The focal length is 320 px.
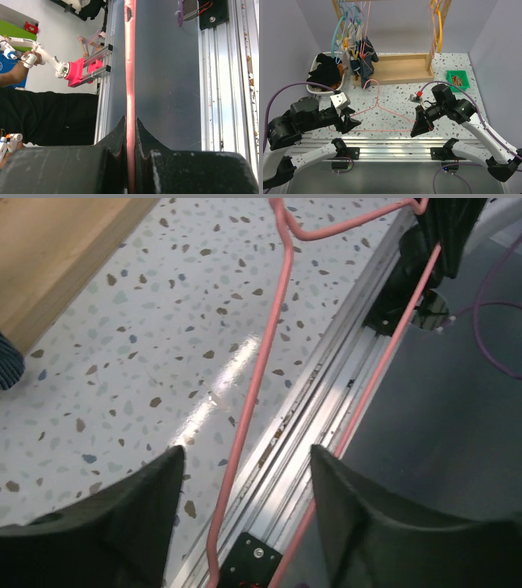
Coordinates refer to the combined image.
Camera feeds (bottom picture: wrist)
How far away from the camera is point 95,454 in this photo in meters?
0.465

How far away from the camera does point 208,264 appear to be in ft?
1.921

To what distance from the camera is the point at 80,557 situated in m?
0.067

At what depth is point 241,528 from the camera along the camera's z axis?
458mm

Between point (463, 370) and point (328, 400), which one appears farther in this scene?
point (463, 370)

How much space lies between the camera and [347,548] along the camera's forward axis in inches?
3.95

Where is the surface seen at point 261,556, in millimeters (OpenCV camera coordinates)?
(-6, 226, 444)

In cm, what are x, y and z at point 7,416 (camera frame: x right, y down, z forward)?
(-38.4, 3.1, 46.6)

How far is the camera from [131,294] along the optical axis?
54.9 cm

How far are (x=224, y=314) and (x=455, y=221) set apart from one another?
0.381 metres

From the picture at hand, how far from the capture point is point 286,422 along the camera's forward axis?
20.27 inches

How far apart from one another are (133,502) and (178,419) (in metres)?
0.412

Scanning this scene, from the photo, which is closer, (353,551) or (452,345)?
(353,551)

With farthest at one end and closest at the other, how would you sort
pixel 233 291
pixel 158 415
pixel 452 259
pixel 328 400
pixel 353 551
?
pixel 233 291 > pixel 328 400 > pixel 158 415 > pixel 452 259 > pixel 353 551

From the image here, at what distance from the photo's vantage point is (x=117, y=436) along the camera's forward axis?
47.6 centimetres

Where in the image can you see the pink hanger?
(256, 373)

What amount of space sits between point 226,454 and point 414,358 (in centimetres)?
37.4
